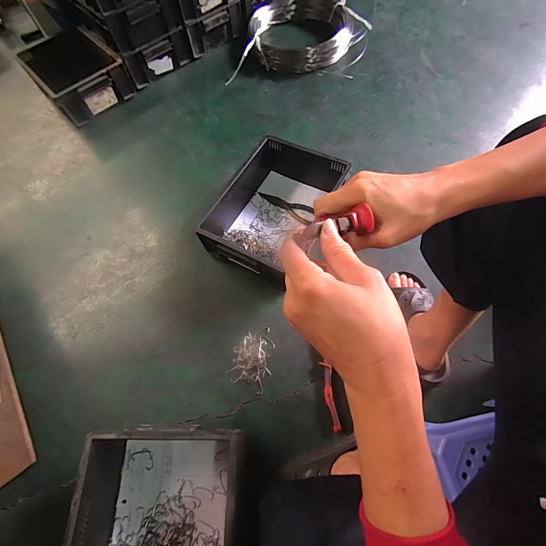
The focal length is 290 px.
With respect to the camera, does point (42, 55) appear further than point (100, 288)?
Yes

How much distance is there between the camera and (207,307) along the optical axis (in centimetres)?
69.5

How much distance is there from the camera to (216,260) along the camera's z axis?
2.443ft

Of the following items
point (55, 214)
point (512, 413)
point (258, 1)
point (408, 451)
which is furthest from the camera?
point (258, 1)

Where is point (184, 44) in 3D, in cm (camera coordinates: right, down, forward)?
(-32.0, -82.2, 107.3)

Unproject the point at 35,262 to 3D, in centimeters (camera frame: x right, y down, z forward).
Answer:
(-63.8, -2.8, 79.2)

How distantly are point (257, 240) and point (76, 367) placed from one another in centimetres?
50.6

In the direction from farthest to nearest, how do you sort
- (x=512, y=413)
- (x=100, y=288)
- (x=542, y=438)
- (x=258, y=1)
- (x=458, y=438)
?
(x=258, y=1), (x=100, y=288), (x=458, y=438), (x=512, y=413), (x=542, y=438)

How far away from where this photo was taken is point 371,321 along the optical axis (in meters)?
0.177

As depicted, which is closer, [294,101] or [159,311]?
[159,311]

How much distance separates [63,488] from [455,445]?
0.692 meters

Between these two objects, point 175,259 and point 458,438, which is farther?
point 175,259

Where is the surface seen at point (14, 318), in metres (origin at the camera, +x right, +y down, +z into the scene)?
(-0.640, 0.112, 0.725)

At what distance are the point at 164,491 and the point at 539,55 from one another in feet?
5.475

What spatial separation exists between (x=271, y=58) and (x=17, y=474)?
4.354 feet

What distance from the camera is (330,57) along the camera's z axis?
1.032 meters

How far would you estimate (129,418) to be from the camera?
0.605 metres

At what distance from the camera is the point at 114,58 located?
0.991 m

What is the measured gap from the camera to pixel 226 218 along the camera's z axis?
0.797m

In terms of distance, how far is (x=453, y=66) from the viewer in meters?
1.028

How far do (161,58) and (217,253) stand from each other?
0.810m

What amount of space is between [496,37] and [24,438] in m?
1.824

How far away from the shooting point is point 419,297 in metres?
0.606
